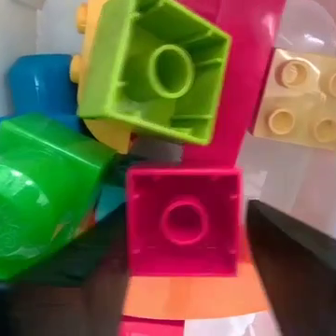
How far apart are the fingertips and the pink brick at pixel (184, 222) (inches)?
About 0.7 in straight-line.
